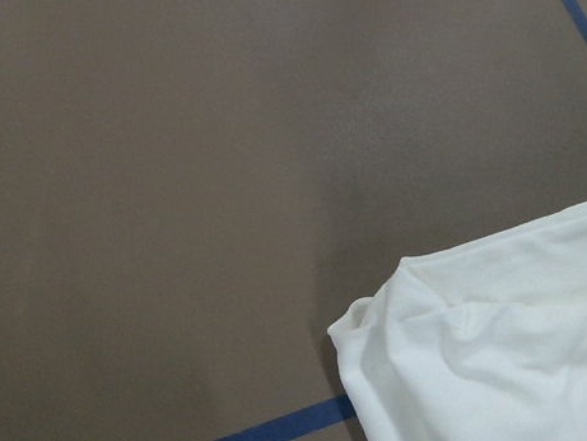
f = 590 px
<question>Tell me which of pixel (189, 235) and pixel (434, 74) is more distant from the lens.</question>
<answer>pixel (434, 74)</answer>
<question>Less than 70 cm from the camera: is that where pixel (40, 32) is?</question>
<answer>yep</answer>
<question>Depth of pixel (498, 258) from the viewer?</question>
<answer>27.9 cm</answer>
<question>What's farther from the viewpoint: pixel (226, 29) or pixel (313, 330)?</question>
<answer>pixel (226, 29)</answer>
<question>How far from the camera would you say pixel (431, 283) is?</question>
<answer>27.0 cm</answer>
